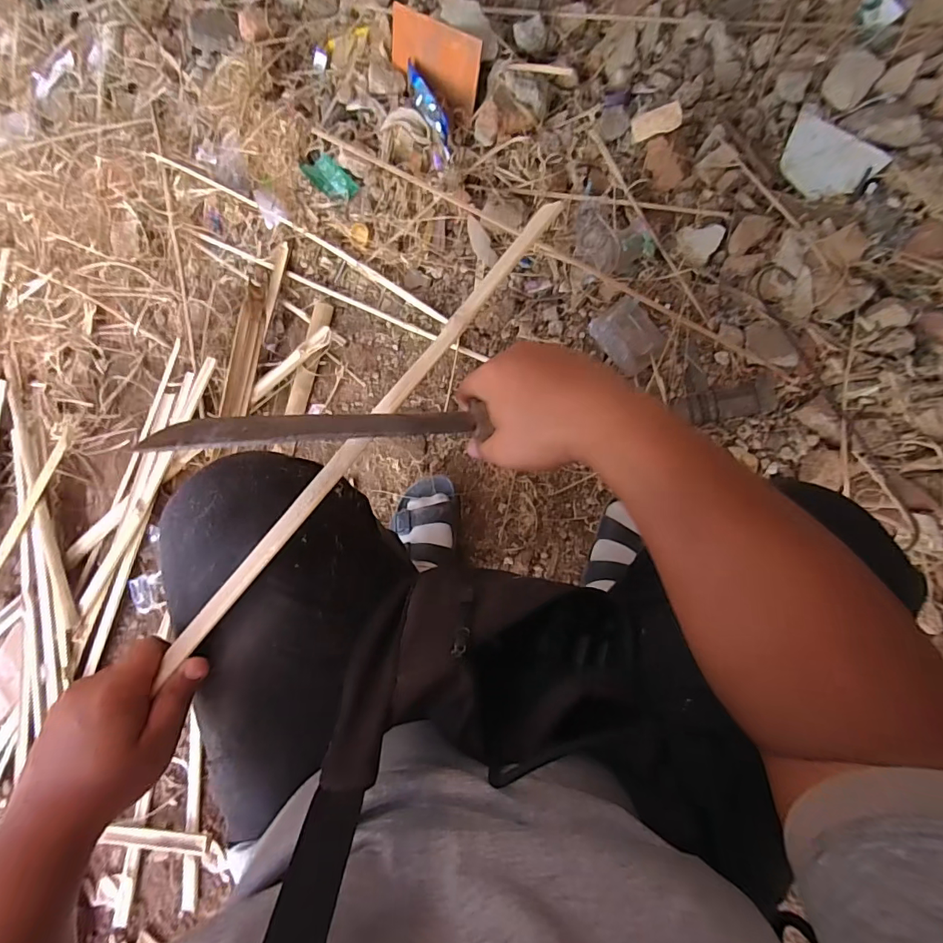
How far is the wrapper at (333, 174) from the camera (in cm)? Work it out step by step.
Edges: (308, 158), (353, 197)
Actual size ~ 11.5 cm
Size in the image = sqrt((353 - 308)**2 + (197 - 158)**2) = 60 px
Focal length ~ 460 px
Distance from the camera = focal length * actual size / size in the image = 460 * 11.5 / 60 = 88.2 cm
